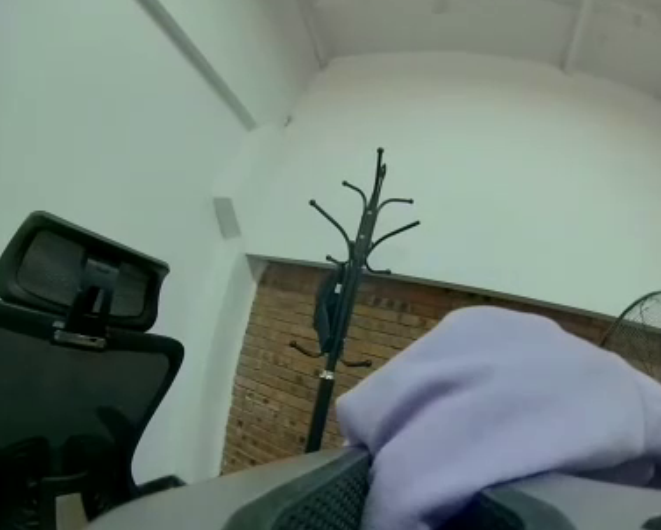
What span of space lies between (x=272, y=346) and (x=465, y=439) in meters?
1.405

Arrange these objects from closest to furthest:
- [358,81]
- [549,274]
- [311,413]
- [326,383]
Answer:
1. [326,383]
2. [549,274]
3. [311,413]
4. [358,81]

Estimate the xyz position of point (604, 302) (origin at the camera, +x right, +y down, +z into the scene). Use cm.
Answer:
(108.7, 9.7, 71.7)

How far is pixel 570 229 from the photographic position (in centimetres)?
87.1

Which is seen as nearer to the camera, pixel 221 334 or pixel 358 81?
pixel 221 334

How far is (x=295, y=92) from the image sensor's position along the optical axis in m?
1.753

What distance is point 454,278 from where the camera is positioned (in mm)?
995

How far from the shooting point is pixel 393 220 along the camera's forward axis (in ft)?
3.929

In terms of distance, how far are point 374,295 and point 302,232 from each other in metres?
0.480

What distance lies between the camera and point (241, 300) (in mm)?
1471

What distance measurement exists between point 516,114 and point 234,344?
6.561ft

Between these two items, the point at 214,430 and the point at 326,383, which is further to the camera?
the point at 214,430

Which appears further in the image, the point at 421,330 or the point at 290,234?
the point at 290,234

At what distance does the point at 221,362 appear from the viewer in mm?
1357

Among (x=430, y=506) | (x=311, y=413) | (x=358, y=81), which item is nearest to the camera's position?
(x=430, y=506)

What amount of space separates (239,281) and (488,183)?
1.351m

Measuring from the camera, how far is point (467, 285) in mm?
967

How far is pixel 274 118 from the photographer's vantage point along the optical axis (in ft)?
5.416

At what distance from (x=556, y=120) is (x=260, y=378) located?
2.144 meters

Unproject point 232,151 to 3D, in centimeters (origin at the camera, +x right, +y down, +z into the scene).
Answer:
(-55.2, -63.5, 147.7)

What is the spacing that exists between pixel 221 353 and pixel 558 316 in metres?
1.669

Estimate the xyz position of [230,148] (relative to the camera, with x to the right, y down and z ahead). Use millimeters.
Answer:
(-559, -650, 1463)

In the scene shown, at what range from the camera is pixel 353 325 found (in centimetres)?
124.2
